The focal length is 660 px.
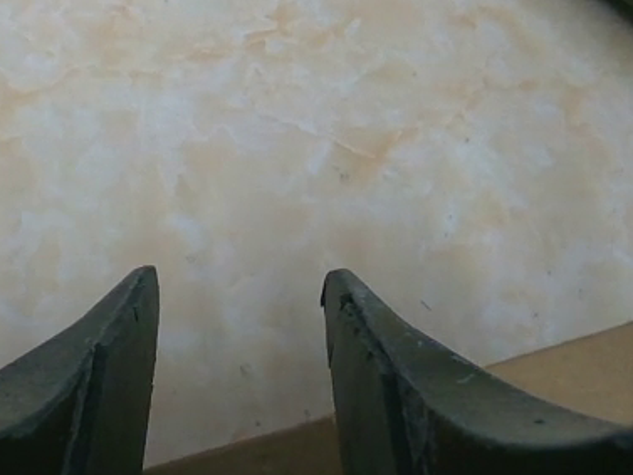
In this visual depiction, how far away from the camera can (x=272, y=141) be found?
363 mm

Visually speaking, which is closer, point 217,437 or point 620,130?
point 217,437

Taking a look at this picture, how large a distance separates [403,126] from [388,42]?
0.059 metres

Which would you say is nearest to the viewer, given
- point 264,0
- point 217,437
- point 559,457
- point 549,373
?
point 559,457

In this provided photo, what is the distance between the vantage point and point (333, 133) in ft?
1.238

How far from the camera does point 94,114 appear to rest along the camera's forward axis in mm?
334

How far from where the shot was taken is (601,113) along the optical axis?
1.471 ft

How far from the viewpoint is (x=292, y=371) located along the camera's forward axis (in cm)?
32.7

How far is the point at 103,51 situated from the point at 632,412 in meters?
0.301

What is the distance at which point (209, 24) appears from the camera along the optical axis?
0.374 m

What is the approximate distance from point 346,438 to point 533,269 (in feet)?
0.961

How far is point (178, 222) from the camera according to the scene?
331 mm

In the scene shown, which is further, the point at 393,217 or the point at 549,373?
the point at 393,217

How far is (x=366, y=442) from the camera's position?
104mm

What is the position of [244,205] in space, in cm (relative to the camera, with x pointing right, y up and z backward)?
(-3.9, 1.7, -34.6)

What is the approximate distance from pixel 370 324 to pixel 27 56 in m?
0.297

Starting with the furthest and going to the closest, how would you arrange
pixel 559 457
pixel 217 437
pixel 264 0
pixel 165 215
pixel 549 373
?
pixel 264 0 → pixel 165 215 → pixel 217 437 → pixel 549 373 → pixel 559 457

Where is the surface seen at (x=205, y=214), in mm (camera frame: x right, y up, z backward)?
(-58, 12, -338)

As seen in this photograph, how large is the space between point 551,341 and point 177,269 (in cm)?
21.0

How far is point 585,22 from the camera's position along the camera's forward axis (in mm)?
472

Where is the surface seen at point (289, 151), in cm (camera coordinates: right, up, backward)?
(-1.6, 4.8, -36.5)

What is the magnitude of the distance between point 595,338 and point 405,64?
26.9 centimetres

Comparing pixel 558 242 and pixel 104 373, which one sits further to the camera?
pixel 558 242
